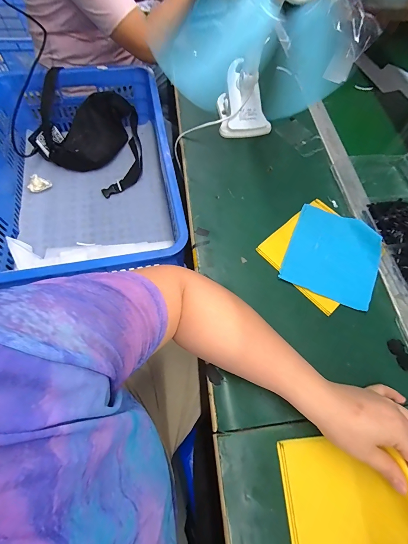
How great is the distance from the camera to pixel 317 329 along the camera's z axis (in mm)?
407

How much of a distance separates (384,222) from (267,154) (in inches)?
10.05

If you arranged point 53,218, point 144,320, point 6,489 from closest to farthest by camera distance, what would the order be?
point 6,489 → point 144,320 → point 53,218

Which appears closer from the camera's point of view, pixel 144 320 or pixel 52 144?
pixel 144 320

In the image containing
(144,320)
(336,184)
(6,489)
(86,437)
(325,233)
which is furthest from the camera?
(336,184)

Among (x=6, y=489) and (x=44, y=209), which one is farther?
(x=44, y=209)

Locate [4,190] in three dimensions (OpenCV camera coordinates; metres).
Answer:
(-0.477, -0.195, 0.654)

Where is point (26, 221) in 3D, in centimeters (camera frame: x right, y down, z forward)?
(-44.2, -12.6, 68.3)

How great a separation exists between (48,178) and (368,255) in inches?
31.77

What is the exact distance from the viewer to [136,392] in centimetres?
49.2

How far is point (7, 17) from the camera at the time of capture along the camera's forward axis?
136.6 cm

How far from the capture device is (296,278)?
438 millimetres

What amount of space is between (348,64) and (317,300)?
0.654 meters

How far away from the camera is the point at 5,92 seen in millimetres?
682

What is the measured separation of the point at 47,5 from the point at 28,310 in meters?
0.975

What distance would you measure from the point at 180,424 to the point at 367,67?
0.962 m

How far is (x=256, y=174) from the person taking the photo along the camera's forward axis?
537mm

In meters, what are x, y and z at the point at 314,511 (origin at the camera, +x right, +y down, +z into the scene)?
(0.127, 0.273, 0.312)

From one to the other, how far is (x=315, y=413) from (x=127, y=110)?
2.968 feet

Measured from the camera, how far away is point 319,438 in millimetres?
331

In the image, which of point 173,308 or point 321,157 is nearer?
point 173,308

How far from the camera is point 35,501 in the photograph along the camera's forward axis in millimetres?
142

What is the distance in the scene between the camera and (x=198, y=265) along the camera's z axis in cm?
44.1
